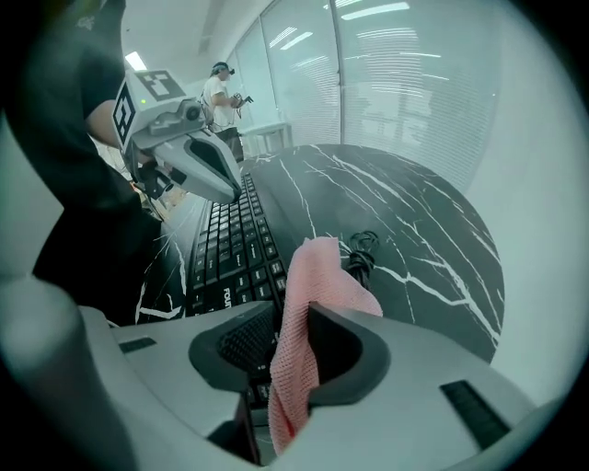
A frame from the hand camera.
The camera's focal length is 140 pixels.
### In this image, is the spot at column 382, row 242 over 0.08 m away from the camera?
Yep.

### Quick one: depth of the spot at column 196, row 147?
0.135 m.

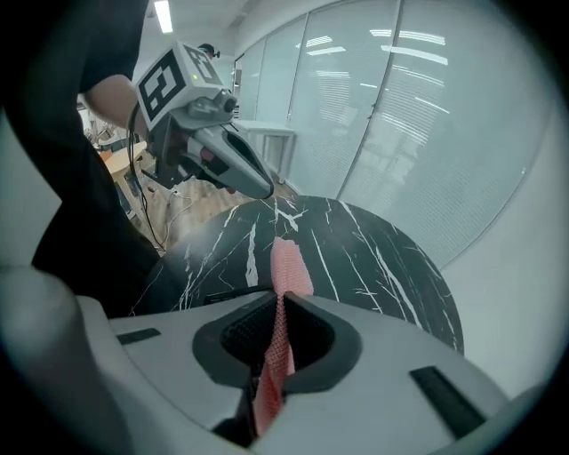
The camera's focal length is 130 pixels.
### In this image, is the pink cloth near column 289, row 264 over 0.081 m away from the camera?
Yep.

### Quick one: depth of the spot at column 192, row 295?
0.180 m.

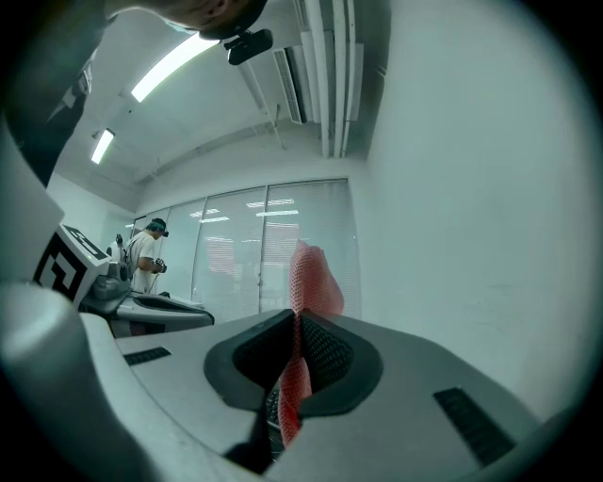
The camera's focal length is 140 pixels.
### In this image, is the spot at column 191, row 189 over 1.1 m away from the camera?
Yep.

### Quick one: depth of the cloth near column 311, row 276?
0.119 m.

